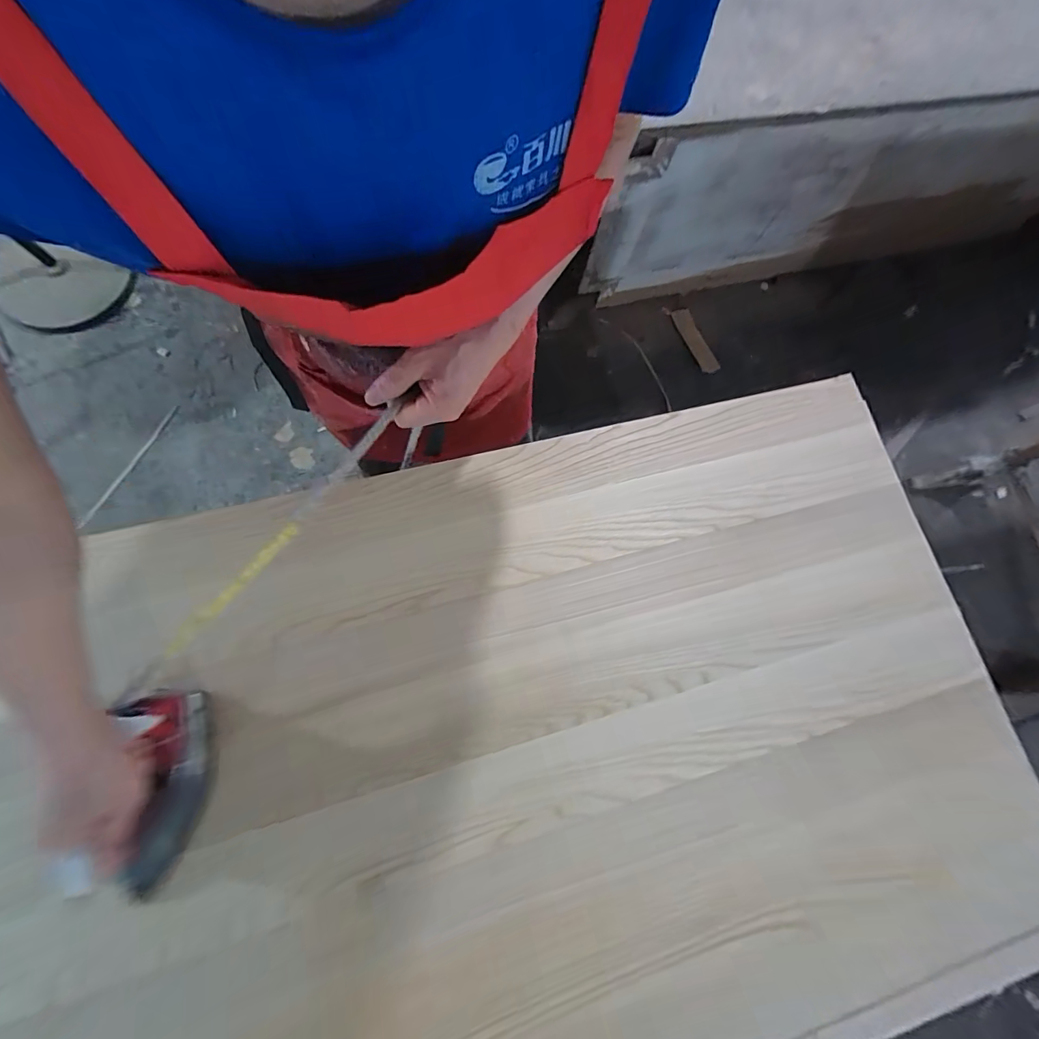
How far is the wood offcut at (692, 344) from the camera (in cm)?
157.7
